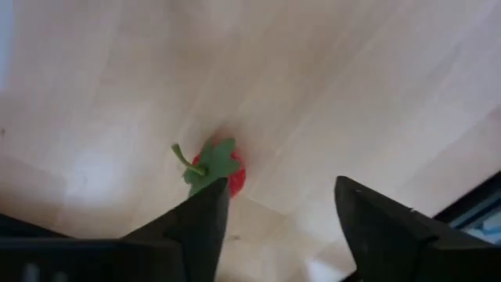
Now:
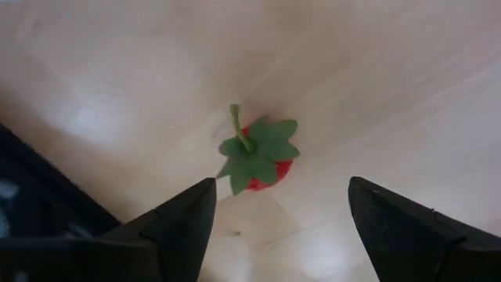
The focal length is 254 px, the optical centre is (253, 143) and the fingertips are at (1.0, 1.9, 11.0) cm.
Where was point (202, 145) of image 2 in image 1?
[173, 177]
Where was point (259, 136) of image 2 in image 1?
[208, 159]
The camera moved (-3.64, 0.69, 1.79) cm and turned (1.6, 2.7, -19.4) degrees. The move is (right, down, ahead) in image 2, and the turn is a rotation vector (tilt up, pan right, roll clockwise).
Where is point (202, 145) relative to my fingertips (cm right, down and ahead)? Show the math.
Same point in image 1: (173, 177)
Lens distortion: small
Without the rotation = (173, 177) rotated by (-1.6, -2.7, 19.4) degrees = (151, 154)
Shift in x = 151 - 202 = -51 px
Pixels from centre = 151 - 253 = -102 px
Depth = (focal length * move right - pixels from centre * move ahead) / shift = (254 * (-3.64) - (-102) * 1.79) / (-51) = (-924.56 - (-182.58)) / (-51) = -741.98 / (-51) = 14.5 cm
Right of the camera = (x - centre x) * depth / focal length = (202 - 253) * 14.5 / 254 = -2.9 cm
Down from the camera = (y - centre y) * depth / focal length = (145 - 143) * 14.5 / 254 = 0.1 cm
From the fingertips = (right, down, depth) - fingertips = (-2.9, 0.1, 14.5) - (1.0, 1.9, 11.0) = (-3.9, -1.8, 3.5) cm
Is that point where the fingertips would close? no
